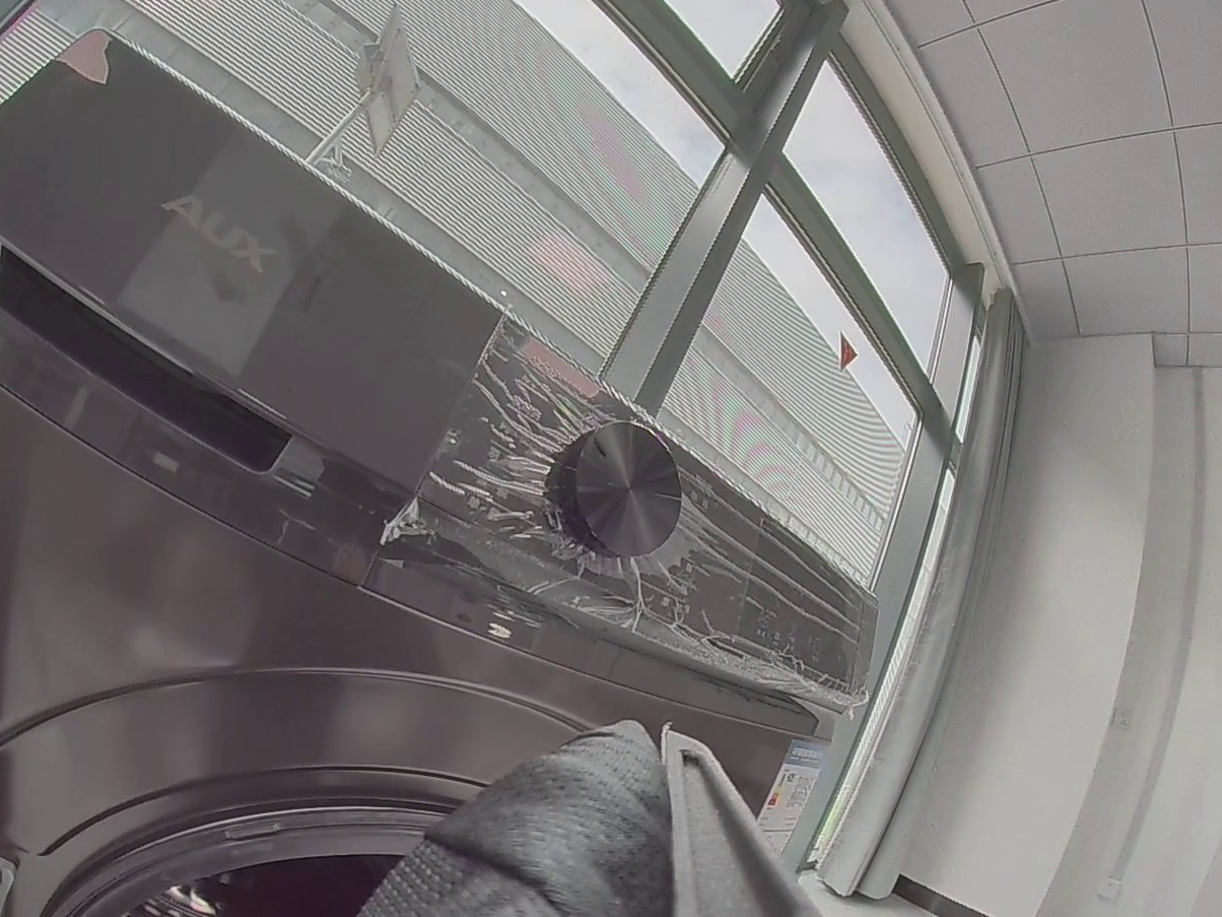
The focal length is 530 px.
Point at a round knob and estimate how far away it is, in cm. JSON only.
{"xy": [615, 481], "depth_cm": 22.1}
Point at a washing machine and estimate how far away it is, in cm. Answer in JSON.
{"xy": [216, 541], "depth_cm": 14.5}
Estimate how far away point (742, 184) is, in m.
1.225
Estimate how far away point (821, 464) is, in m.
1.726
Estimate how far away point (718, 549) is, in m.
0.277
